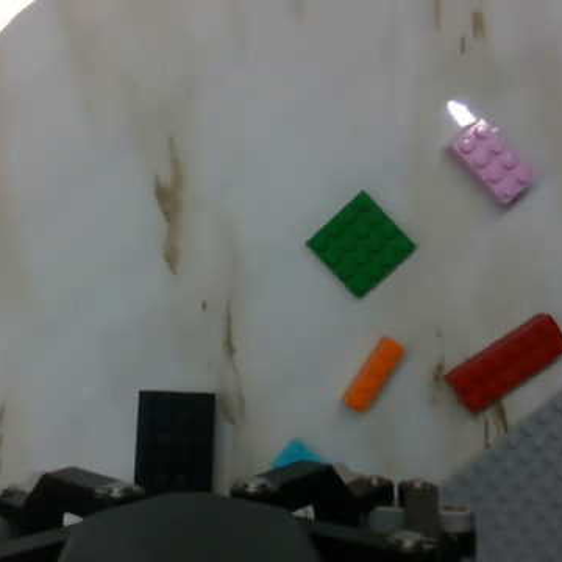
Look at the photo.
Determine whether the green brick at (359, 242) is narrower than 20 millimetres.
no
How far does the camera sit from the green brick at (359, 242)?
approximately 0.288 metres
